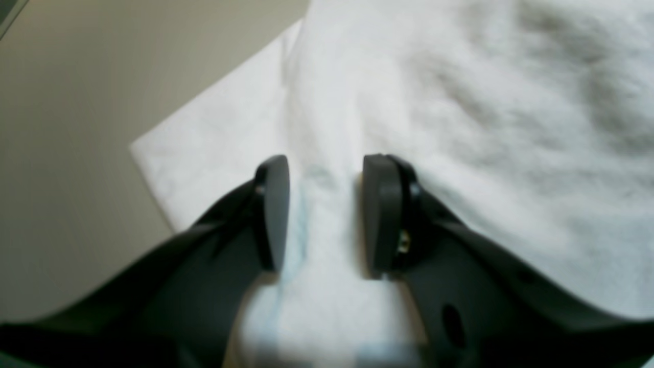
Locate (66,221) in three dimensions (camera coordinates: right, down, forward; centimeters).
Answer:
(-17.1, 2.2, 17.6)

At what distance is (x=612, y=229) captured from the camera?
103mm

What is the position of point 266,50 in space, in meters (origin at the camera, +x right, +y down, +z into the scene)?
(-0.038, -0.079, 0.160)

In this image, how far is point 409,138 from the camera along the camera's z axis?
13.5 cm

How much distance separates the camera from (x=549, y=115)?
117mm

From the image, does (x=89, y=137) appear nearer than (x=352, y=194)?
No

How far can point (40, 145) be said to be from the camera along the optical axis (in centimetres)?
20.7

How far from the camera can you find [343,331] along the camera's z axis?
12.1cm

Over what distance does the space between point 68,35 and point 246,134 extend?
206mm

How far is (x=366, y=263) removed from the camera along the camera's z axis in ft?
0.41

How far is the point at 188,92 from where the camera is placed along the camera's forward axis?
0.17 m

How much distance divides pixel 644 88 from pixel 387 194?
0.370 ft

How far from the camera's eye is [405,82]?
0.14m

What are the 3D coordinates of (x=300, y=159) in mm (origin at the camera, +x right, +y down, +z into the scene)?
(-16, -14, 141)

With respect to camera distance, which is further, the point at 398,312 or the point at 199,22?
the point at 199,22

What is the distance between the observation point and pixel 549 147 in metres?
0.12

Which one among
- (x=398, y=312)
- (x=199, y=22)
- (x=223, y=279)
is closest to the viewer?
(x=223, y=279)

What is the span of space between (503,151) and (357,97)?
0.07 meters

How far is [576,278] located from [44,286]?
28.6cm

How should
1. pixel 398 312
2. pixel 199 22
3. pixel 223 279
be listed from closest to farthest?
pixel 223 279
pixel 398 312
pixel 199 22

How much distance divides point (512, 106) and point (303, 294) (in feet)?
0.41

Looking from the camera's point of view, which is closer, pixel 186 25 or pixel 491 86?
pixel 491 86
